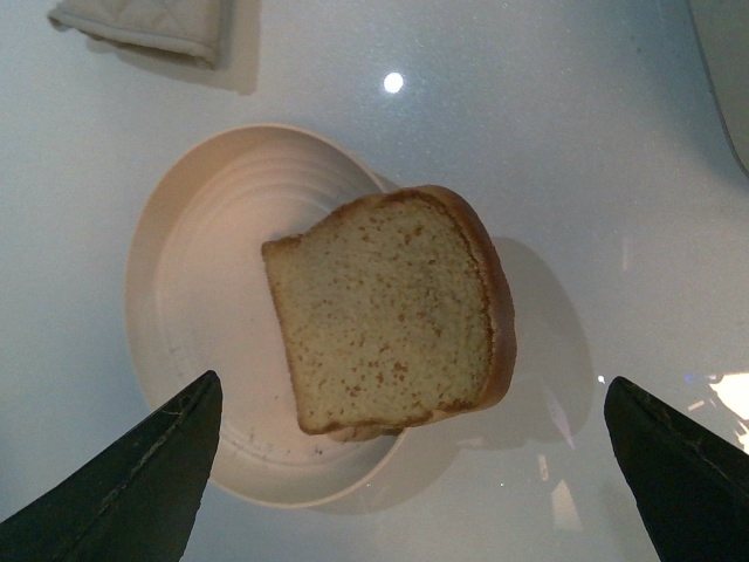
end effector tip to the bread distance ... 114 millimeters
